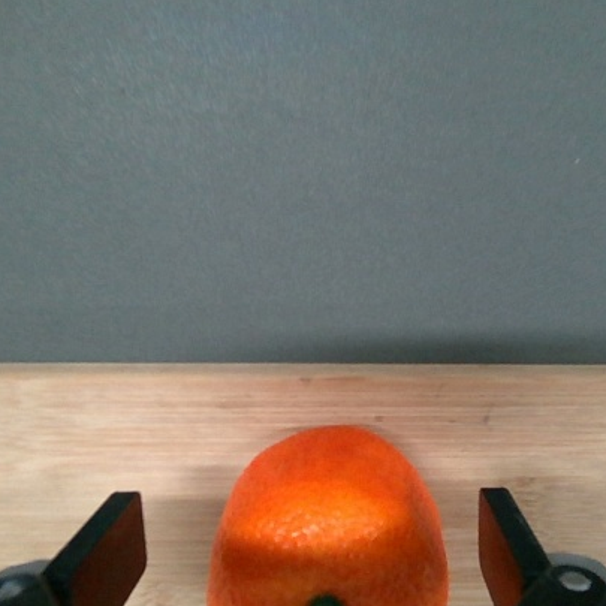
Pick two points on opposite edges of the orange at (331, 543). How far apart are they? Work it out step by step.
Real size: about 6.1 cm
Opposite edges: (214, 543), (442, 543)
Size in the image = 442 - 214 = 228 px
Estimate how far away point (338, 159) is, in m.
0.194
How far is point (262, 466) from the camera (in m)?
0.170
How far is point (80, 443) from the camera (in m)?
0.192
